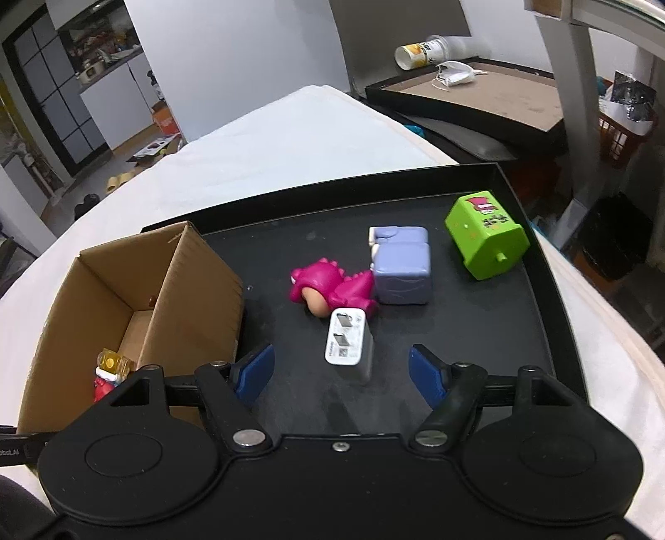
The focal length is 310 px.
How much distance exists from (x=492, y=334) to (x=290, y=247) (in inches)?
7.82

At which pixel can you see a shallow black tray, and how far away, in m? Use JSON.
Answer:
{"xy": [528, 332], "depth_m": 0.203}

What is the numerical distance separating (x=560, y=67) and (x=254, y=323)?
1.294 ft

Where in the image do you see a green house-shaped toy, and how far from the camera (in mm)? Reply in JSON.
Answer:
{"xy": [486, 234], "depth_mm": 200}

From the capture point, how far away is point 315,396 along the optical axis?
210 mm

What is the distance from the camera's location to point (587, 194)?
0.414 metres

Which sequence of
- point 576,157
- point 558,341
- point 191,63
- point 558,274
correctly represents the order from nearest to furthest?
point 558,341 → point 558,274 → point 576,157 → point 191,63

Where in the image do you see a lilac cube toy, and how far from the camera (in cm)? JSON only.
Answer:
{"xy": [401, 266], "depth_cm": 20.9}

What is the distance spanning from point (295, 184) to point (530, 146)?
0.320 m

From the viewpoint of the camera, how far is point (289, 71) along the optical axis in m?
1.322

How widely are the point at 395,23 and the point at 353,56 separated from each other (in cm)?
15.4

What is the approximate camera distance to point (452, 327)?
22.0 cm

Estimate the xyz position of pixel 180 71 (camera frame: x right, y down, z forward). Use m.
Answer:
(-0.752, -0.943, 1.073)

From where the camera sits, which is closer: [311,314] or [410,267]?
[410,267]

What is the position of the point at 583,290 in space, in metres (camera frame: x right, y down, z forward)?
(0.202, 0.015, 0.201)

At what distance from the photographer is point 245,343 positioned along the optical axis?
24.8cm

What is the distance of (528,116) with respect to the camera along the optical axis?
16.15 inches

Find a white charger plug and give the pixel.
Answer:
(347, 342)

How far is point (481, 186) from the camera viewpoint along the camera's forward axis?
0.938 feet

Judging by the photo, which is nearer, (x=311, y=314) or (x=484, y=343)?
(x=484, y=343)

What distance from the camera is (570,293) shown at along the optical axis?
204 millimetres
